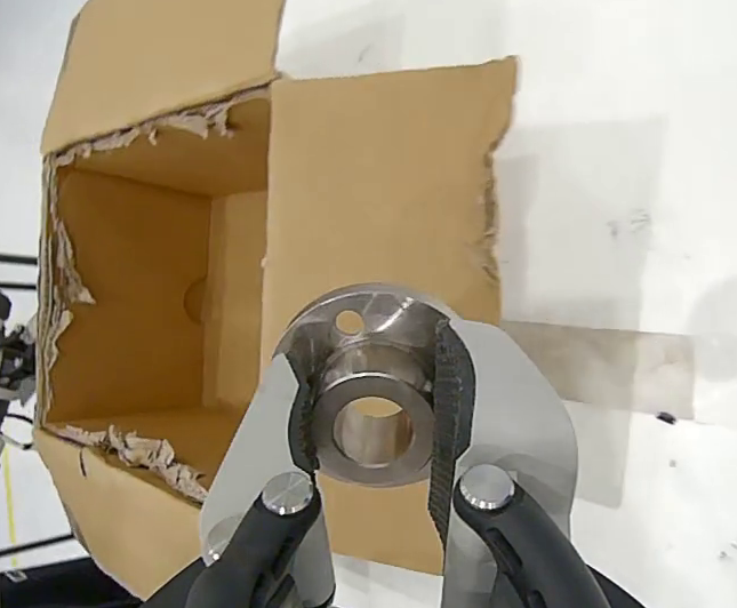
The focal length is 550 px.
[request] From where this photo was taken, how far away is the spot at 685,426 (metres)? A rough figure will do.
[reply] 0.29 metres
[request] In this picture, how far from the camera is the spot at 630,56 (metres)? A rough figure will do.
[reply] 0.32 metres
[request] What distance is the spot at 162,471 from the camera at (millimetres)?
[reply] 386 millimetres
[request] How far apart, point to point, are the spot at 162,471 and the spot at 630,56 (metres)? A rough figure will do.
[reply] 0.40 metres
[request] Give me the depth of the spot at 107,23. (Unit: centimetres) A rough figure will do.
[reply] 43 centimetres
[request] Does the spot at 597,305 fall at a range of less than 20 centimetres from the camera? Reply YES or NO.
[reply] NO
